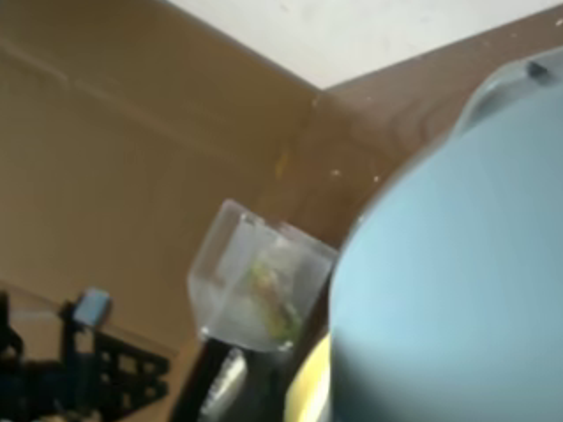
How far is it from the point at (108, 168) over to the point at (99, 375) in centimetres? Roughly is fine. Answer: 61cm
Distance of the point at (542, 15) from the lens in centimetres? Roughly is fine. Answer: 45cm
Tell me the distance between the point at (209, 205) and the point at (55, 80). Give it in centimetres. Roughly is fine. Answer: 36cm
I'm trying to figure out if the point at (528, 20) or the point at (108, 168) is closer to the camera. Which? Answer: The point at (528, 20)
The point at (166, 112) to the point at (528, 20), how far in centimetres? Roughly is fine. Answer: 78cm
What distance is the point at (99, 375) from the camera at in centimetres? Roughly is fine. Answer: 58cm
